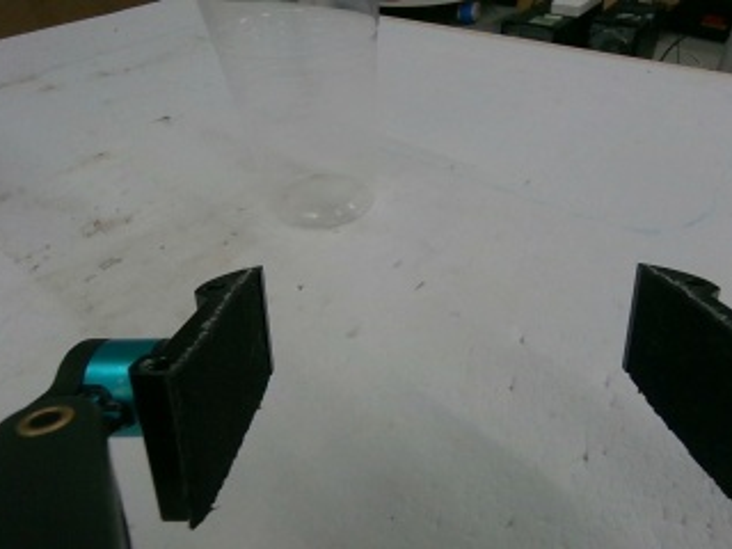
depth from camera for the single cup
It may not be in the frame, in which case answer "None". The single cup sits about 0.173 meters away.
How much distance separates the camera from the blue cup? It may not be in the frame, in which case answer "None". None
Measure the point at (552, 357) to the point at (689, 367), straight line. 0.074 meters
